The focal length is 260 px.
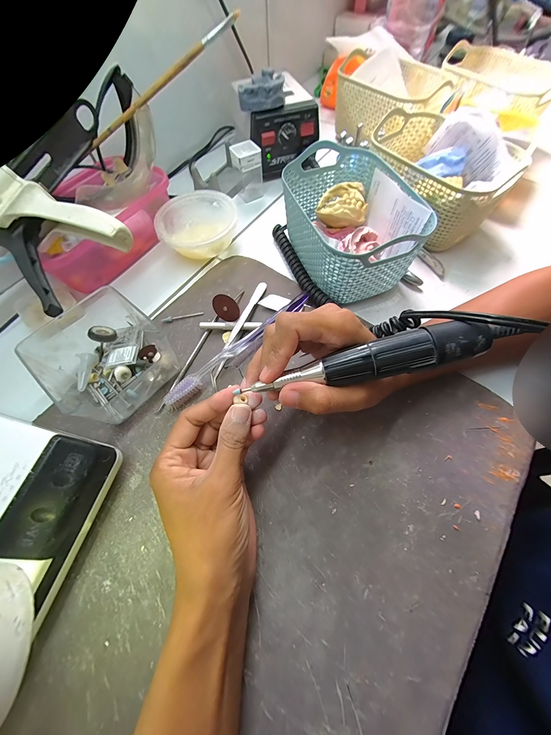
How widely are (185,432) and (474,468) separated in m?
0.248

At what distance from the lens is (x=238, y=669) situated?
161mm

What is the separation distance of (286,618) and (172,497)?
12.4cm

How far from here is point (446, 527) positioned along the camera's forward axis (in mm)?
209

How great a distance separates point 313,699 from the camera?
168 millimetres

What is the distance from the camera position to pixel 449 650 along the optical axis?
17.6cm

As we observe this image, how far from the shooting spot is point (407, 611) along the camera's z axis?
0.610ft

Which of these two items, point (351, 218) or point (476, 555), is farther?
point (351, 218)

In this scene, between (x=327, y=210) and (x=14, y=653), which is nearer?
(x=14, y=653)

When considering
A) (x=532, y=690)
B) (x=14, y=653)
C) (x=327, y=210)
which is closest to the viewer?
(x=14, y=653)

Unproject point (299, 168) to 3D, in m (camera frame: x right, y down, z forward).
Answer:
(0.028, -0.234, 0.310)

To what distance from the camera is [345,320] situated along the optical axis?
0.178m

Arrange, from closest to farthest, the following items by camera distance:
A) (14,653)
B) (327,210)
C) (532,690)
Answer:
(14,653) → (532,690) → (327,210)

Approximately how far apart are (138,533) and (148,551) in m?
0.017

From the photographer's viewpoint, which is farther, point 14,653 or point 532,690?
point 532,690

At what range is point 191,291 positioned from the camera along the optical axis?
1.073 feet

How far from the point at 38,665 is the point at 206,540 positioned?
16.1cm

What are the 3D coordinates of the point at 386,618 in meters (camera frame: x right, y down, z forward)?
(0.081, 0.182, 0.185)

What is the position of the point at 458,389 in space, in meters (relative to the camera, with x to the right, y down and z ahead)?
(0.184, 0.022, 0.258)

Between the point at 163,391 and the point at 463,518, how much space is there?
11.54 inches

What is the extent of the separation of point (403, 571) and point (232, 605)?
13.1 cm

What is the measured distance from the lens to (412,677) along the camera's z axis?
6.74 inches

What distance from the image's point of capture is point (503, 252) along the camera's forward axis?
34.9 cm
